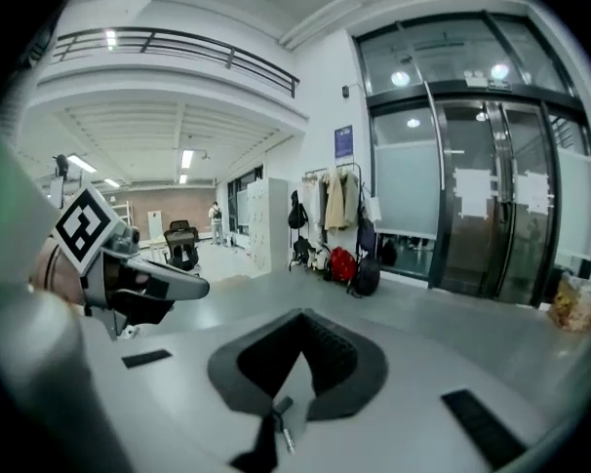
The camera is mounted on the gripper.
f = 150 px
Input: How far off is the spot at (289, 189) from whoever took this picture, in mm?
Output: The spot at (289, 189) sits about 2869 millimetres away.
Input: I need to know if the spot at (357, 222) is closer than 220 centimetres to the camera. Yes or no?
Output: yes
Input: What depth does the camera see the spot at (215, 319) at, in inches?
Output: I'd say 50.9 inches.
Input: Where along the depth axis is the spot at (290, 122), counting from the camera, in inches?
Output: I'd estimate 82.2 inches.
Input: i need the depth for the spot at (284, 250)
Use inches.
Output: Roughly 119.1 inches from the viewpoint.
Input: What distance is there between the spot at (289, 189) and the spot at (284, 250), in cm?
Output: 123.8 centimetres
